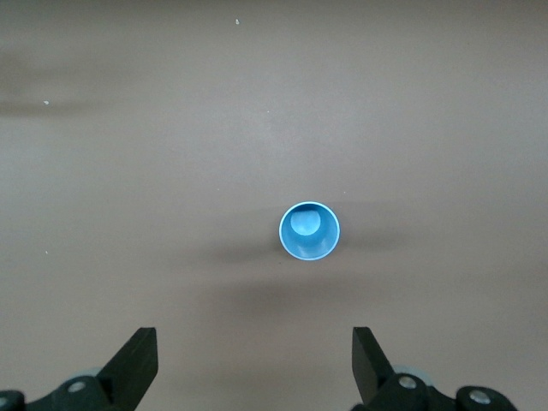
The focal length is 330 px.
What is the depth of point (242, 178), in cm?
52.9
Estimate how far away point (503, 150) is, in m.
0.51
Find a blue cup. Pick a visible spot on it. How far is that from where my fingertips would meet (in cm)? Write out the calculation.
Where the fingertips would meet: at (255, 334), depth ≈ 16.4 cm
Blue cup: at (309, 226), depth ≈ 53.3 cm
Ahead = object depth − fingertip depth = 53.3 − 16.4 = 36.9 cm
Right of the fingertips ≈ 6.3 cm
Down from the fingertips ≈ -3.5 cm
Distance = √(ahead² + right² + down²) = √(36.9² + 6.3² + (-3.5)²) = 37.6 cm
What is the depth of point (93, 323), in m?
0.56
